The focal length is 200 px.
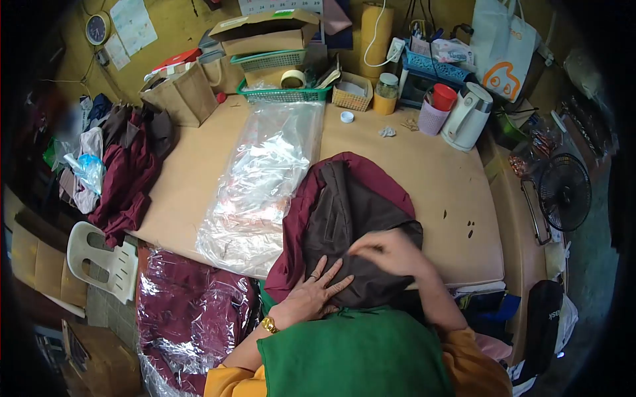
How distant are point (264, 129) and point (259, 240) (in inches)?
13.40

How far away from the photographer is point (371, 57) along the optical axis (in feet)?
1.806

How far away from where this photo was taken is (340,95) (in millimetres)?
583

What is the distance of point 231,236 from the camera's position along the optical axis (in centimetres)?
46.3

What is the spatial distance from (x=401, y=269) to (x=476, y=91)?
55.3 cm

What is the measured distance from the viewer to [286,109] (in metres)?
0.621

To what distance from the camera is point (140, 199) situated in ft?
1.562

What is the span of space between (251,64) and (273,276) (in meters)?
0.618

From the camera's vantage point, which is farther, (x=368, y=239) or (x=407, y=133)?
(x=407, y=133)

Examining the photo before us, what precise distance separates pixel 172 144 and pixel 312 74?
56.9cm

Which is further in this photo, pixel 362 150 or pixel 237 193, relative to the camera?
pixel 362 150

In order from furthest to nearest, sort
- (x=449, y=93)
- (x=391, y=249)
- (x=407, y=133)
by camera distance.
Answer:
(x=407, y=133)
(x=449, y=93)
(x=391, y=249)

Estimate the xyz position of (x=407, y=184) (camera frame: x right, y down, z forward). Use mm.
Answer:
(245, -47, 502)

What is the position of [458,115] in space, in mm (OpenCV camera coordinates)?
(412, -250, 441)

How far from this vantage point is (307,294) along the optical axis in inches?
13.74

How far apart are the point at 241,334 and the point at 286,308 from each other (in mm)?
212

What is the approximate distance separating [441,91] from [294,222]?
56.4 cm

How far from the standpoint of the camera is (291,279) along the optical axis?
376 millimetres

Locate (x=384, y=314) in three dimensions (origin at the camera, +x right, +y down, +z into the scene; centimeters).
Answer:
(10.9, 17.7, 27.0)

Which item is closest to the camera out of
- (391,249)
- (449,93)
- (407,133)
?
(391,249)

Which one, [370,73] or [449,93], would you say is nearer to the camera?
[449,93]

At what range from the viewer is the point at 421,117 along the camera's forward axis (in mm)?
562

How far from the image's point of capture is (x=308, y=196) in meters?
0.471
